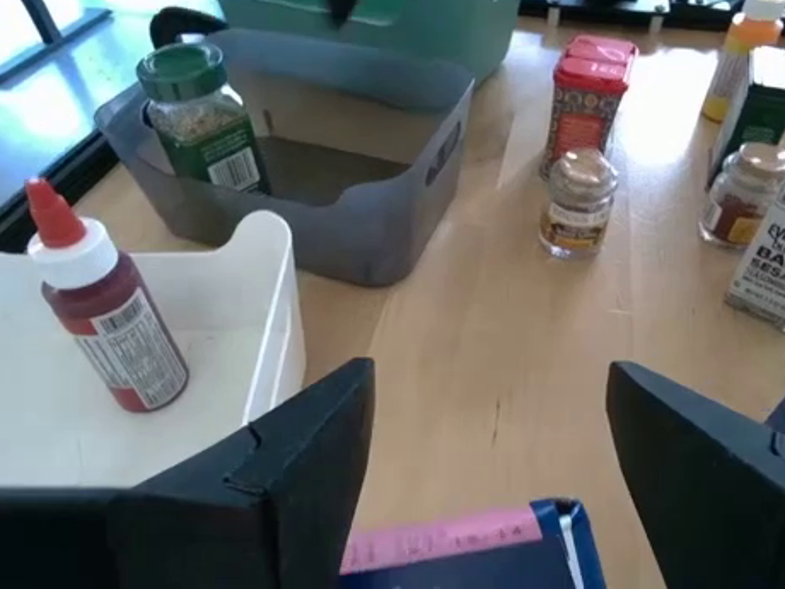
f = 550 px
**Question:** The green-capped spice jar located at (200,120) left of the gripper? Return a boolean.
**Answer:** True

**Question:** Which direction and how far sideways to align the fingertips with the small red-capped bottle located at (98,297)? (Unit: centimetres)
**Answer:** 14.5 cm left.

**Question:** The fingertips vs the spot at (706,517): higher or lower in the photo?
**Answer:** The fingertips are higher in the photo.

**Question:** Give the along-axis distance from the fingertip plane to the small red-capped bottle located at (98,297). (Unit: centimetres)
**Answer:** That'd be 10.6 cm.

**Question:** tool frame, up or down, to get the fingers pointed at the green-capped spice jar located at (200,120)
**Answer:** It's up.

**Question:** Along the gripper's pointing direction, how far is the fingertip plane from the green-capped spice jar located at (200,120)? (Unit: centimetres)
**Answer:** Roughly 21.7 cm ahead of the tips.

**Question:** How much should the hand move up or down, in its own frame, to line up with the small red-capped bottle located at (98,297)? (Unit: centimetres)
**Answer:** It's 2.3 cm down in the gripper's frame.

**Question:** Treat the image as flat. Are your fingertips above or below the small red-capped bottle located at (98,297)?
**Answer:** In the image, the fingertips are below the small red-capped bottle located at (98,297).

